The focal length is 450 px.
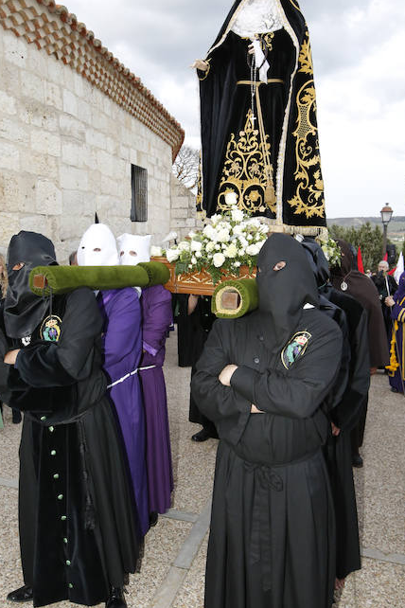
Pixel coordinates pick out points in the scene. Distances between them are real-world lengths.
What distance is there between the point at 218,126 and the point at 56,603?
495cm

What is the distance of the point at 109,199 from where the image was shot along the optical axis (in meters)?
8.97

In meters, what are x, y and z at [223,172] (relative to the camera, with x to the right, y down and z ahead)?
(0.26, -1.59, 5.49)

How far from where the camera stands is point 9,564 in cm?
313

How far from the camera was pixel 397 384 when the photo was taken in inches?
286

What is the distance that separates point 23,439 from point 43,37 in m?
6.14

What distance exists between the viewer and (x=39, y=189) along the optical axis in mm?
6798

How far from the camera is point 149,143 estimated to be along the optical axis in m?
10.9

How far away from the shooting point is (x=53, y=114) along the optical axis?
699 centimetres

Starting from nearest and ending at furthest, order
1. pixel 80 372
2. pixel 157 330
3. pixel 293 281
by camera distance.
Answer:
pixel 293 281, pixel 80 372, pixel 157 330

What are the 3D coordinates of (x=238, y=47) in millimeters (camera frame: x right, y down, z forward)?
(439, -3106, 5466)

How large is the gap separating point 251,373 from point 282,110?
4.33 meters

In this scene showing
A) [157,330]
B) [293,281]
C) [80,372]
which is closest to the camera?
[293,281]

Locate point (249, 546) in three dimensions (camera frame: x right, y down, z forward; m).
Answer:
(0.22, 1.12, 2.14)

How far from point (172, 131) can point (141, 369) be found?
32.6 ft

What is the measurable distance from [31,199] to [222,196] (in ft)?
10.0

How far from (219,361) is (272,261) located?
1.81ft

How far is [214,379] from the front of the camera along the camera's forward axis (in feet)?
7.36

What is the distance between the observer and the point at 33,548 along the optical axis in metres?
2.72

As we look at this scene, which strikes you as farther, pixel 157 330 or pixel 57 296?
pixel 157 330

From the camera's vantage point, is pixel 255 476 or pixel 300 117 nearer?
pixel 255 476

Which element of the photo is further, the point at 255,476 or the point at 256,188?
the point at 256,188

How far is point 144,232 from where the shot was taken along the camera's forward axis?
11.0m
